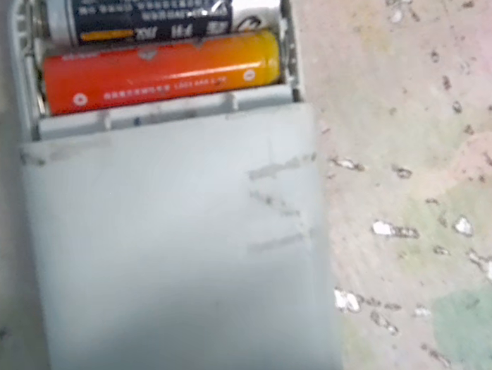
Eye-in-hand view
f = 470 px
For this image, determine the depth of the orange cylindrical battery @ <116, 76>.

84 millimeters.

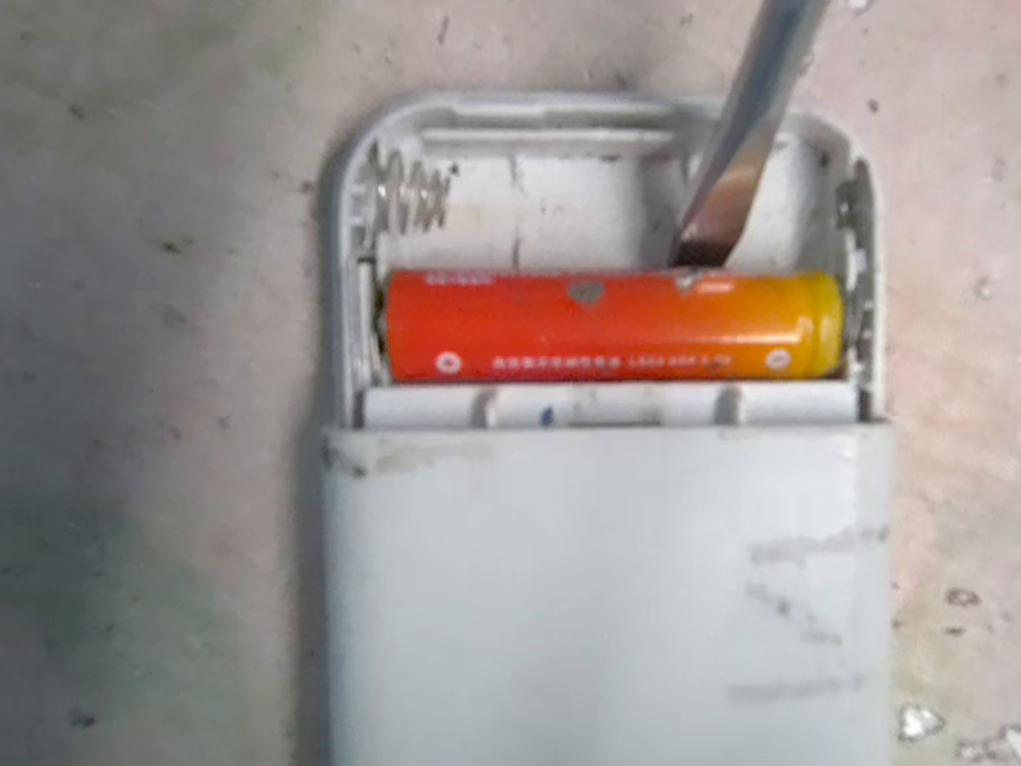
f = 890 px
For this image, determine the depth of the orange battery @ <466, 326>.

86 millimeters.

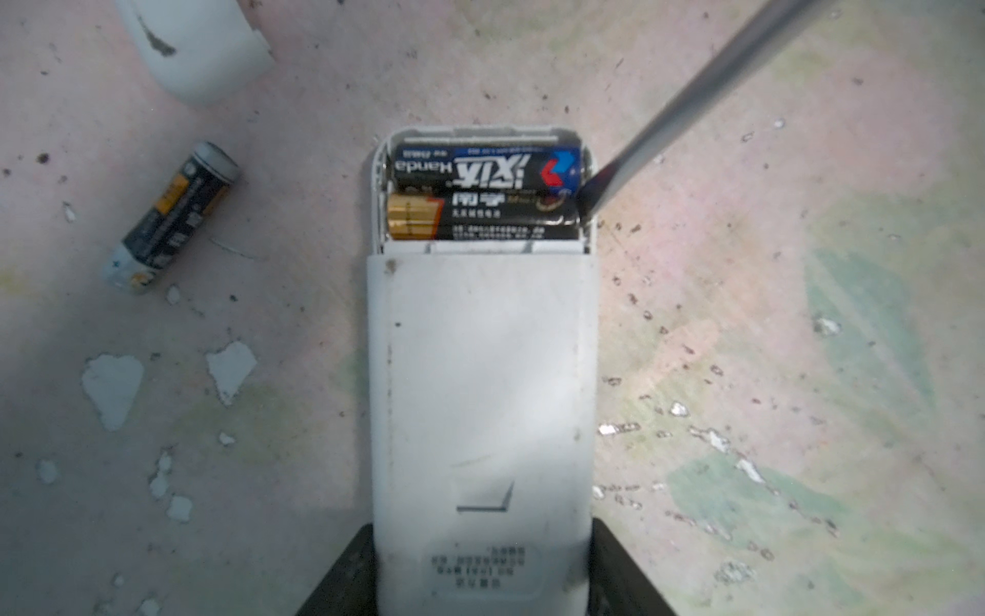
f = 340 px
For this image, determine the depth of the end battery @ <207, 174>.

86 millimeters.

